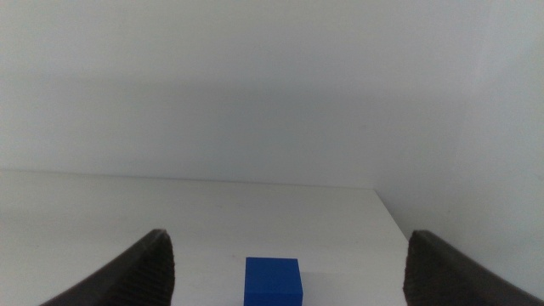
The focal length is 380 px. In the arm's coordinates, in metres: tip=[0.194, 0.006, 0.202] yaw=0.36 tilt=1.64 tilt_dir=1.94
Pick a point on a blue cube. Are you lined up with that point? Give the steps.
Blue cube: pixel (272, 280)
Spot straight below the gripper: below the picture
Error right in the picture ≈ 0.005 m
Error up in the picture ≈ 0.188 m
Picture right, in the arm's axes = (cos(yaw), sin(yaw)) = (cos(0.36), sin(0.36)) = (0.936, 0.352)
Picture up, in the arm's axes = (-sin(yaw), cos(yaw)) = (-0.352, 0.936)
Move = error right · picture right + error up · picture up = 0.005 · (0.936, 0.352) + 0.188 · (-0.352, 0.936) = (-0.061, 0.178) m
Target = tip + move = (0.194, 0.006) + (-0.061, 0.178) = (0.133, 0.184) m
Length of the move = √((-0.061)² + 0.178²) = 0.188 m
Lined up (within 0.02 m)? 0.188 ≥ 0.02, so no
